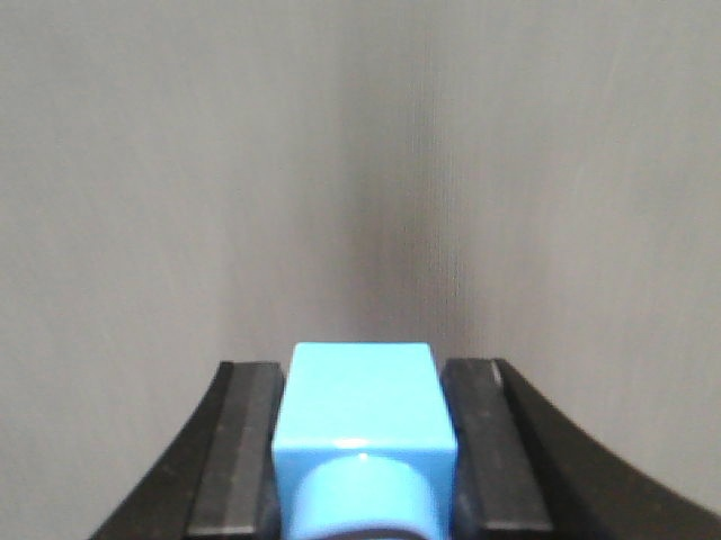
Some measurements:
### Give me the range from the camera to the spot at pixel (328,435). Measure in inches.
I'd say 3.3 inches.

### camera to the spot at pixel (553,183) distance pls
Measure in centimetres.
That's 30.6 centimetres.

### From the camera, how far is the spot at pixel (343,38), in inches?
About 12.7 inches from the camera.

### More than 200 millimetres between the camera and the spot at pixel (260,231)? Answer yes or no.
yes

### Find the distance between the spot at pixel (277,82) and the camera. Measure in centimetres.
Estimated at 32.0 centimetres.

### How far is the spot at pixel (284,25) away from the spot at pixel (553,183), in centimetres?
They're about 17.8 centimetres apart.

